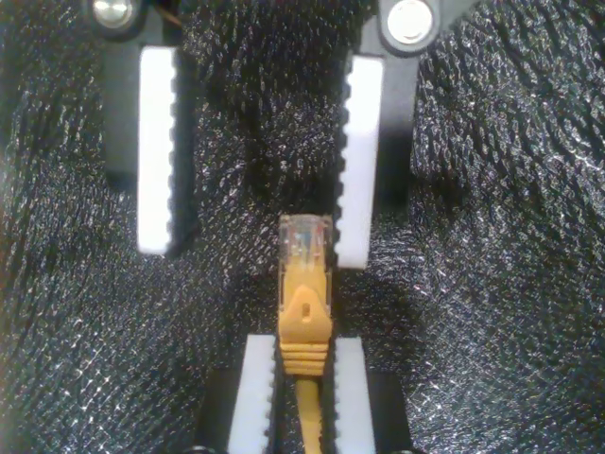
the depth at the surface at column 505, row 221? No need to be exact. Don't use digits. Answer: Thirty-nine centimetres.
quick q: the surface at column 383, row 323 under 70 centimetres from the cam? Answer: Yes.
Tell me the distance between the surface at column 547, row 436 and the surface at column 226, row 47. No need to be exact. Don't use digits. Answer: Thirty-four centimetres.
